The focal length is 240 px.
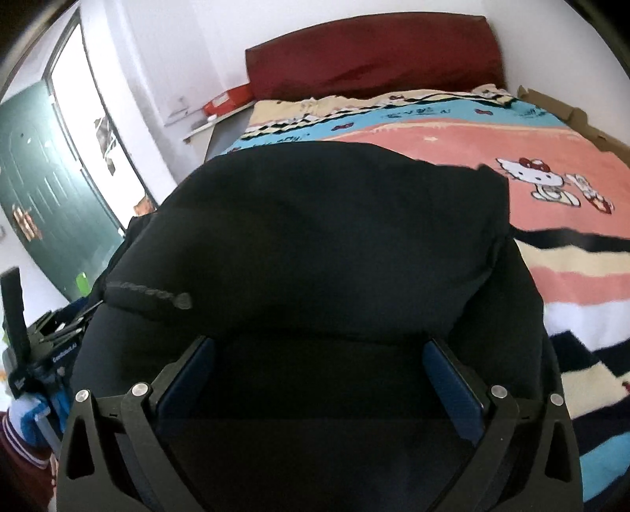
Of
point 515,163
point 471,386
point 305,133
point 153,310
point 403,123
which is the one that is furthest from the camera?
point 305,133

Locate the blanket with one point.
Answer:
(571, 276)

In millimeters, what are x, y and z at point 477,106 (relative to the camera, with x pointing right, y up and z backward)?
(618, 643, -646)

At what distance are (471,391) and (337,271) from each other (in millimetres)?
82

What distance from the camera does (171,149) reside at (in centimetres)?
98.0

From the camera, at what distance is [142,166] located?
3.199 ft

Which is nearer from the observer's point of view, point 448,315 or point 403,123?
point 448,315

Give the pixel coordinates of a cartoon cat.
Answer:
(532,177)

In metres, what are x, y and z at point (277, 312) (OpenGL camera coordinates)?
(-0.021, -0.021, -0.116)

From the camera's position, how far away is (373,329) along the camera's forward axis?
0.379 feet

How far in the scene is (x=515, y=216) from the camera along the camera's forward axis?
0.836 ft

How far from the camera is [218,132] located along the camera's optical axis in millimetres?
1104

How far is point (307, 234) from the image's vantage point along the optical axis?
12.5 cm

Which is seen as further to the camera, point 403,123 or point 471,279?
point 403,123

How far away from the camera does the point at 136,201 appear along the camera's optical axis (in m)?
1.97

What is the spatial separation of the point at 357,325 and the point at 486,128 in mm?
763

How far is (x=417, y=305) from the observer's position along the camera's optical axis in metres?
0.12

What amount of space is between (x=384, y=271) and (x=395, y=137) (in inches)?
22.50

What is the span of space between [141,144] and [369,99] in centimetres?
119.1
